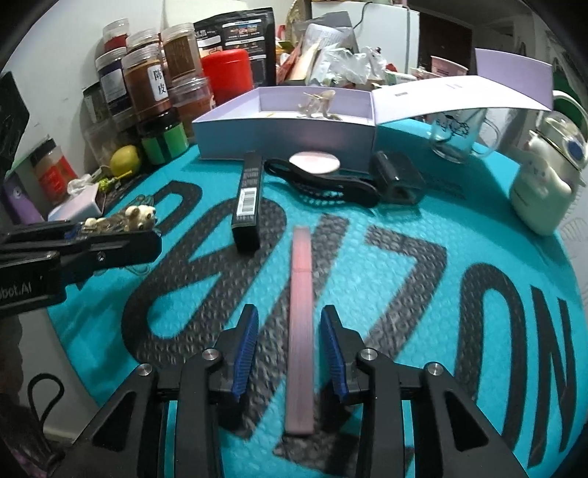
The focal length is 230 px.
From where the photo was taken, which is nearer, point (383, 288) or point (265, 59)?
point (383, 288)

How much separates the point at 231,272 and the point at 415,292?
12.7cm

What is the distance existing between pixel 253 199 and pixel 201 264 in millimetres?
62

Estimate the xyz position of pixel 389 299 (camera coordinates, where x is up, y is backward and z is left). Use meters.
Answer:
(-0.031, -0.132, -0.064)

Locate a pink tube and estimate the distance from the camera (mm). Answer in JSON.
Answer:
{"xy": [301, 324], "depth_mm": 120}

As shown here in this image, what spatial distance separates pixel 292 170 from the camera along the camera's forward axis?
0.196 metres

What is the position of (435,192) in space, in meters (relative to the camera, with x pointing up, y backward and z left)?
(0.063, -0.204, -0.160)

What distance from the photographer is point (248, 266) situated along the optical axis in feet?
0.516

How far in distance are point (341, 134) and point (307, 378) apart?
0.702 feet

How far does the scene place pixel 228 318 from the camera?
0.431 ft

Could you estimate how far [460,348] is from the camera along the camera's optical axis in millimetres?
103

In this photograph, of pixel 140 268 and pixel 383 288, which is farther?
pixel 140 268

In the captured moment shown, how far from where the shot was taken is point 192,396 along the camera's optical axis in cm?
5.3

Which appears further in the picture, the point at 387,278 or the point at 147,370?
the point at 387,278

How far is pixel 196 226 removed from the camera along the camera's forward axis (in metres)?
0.188

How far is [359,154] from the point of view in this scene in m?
0.214

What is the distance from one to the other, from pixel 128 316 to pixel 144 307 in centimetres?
1.6

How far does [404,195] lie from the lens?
0.596ft

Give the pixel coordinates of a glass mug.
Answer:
(456, 129)
